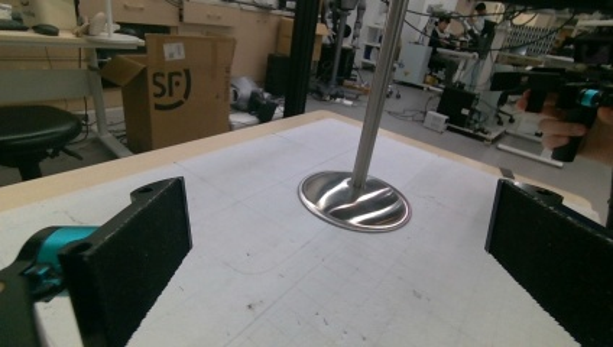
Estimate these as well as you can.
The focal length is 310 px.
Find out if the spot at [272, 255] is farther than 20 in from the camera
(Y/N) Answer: N
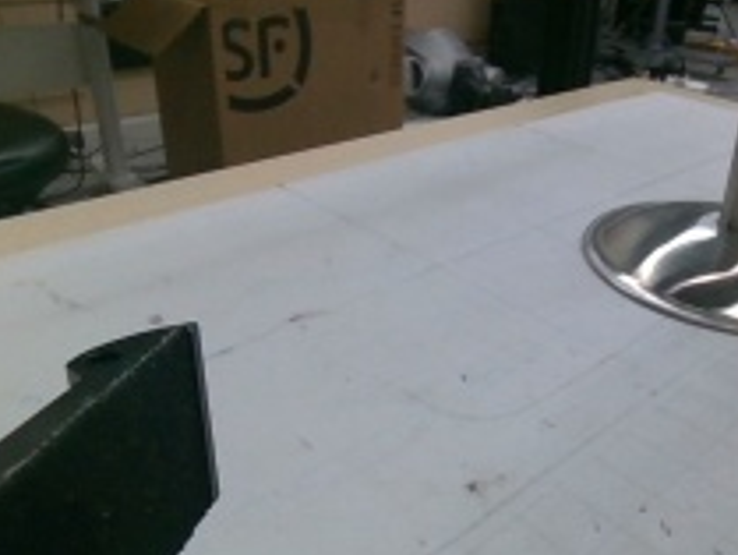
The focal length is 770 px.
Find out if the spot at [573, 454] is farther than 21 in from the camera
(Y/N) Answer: N
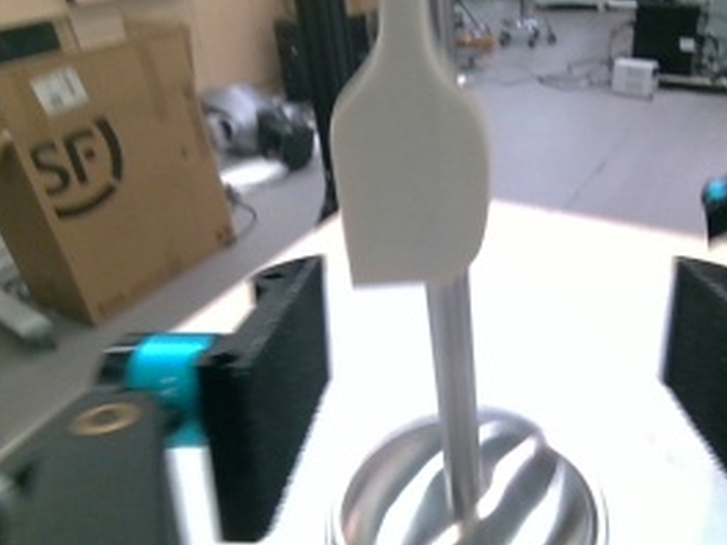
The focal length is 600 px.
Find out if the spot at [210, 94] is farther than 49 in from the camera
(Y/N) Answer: Y
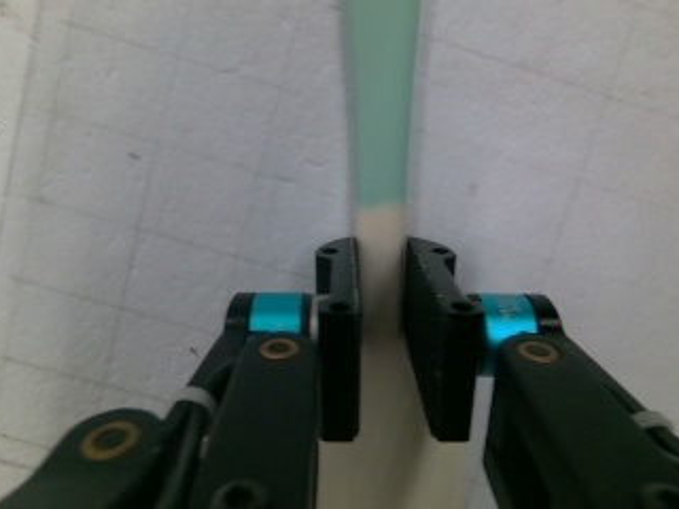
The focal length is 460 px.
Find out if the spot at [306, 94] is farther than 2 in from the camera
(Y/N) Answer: Y
